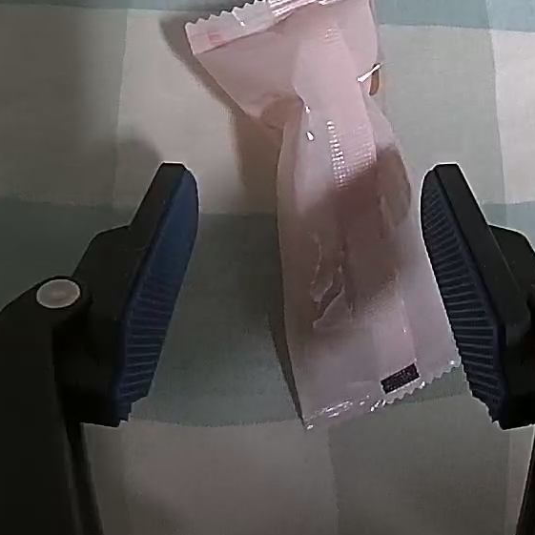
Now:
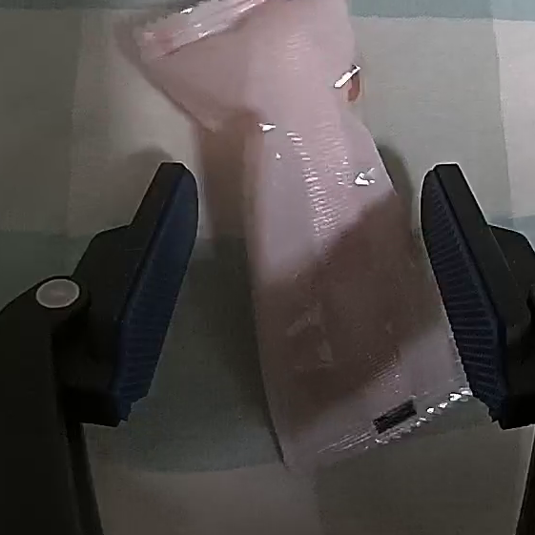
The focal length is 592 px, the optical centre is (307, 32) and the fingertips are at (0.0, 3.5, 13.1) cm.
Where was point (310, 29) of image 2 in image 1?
[341, 30]
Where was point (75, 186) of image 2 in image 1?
[121, 165]
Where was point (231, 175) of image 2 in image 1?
[266, 157]
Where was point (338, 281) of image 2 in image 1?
[357, 254]
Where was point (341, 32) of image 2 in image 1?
[367, 34]
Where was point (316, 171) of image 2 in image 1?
[343, 152]
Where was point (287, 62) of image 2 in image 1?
[322, 58]
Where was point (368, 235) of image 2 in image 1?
[384, 213]
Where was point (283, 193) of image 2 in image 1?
[313, 171]
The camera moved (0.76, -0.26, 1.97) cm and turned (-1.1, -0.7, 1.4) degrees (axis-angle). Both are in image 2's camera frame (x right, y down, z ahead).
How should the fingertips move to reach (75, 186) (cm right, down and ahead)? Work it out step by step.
Match in image 1: (121, 165)
Lens distortion: too large to triangulate
Depth ≈ 12.2 cm
Right of the camera ≈ -5.2 cm
Down from the camera ≈ 3.4 cm
From the fingertips = (right, down, depth) - fingertips = (-5.2, 3.4, 12.2) - (0.0, 3.5, 13.1) = (-5.2, -0.1, -0.9) cm
Between the fingers? no
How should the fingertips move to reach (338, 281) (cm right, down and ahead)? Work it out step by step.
Match in image 1: (357, 254)
Lens distortion: too large to triangulate
Depth ≈ 12.0 cm
Right of the camera ≈ 0.7 cm
Down from the camera ≈ 5.4 cm
From the fingertips = (right, down, depth) - fingertips = (0.7, 5.4, 12.0) - (0.0, 3.5, 13.1) = (0.7, 1.9, -1.1) cm
Between the fingers? maybe
